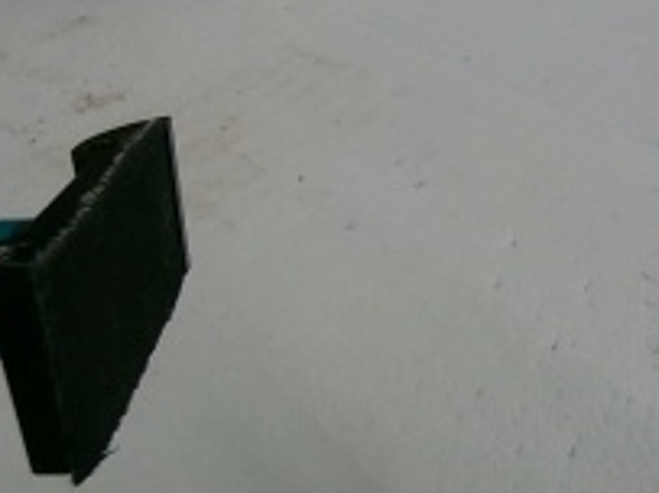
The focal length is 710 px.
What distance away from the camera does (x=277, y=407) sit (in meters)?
0.20

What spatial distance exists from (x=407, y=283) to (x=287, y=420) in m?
0.06

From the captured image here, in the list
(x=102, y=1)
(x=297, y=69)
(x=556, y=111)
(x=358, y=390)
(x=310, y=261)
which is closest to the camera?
(x=358, y=390)

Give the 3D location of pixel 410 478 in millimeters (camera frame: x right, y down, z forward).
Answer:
(21, 59, 184)

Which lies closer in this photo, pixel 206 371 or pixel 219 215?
pixel 206 371

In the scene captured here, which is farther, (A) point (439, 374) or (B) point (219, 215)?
(B) point (219, 215)

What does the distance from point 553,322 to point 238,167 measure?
0.13 metres

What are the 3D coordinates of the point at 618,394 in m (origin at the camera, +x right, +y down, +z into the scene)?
(0.081, 0.041, 0.195)

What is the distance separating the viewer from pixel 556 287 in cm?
22.2

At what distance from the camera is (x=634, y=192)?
0.25m

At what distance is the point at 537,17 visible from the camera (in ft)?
1.10

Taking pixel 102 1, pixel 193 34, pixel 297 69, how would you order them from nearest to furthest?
pixel 297 69
pixel 193 34
pixel 102 1

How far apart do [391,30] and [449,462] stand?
219 millimetres

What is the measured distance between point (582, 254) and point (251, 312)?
0.361 feet

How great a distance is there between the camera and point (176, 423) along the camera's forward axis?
0.20 m

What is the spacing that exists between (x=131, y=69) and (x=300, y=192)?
0.12 meters

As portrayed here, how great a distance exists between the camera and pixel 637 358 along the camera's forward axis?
203 mm

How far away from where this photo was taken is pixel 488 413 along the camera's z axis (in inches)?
7.68

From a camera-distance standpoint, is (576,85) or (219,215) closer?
(219,215)

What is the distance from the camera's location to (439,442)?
0.19 metres

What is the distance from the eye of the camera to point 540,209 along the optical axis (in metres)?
0.25

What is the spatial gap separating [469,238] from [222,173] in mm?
96

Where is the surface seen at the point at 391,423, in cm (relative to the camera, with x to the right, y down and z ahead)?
(1.7, 4.8, 19.5)
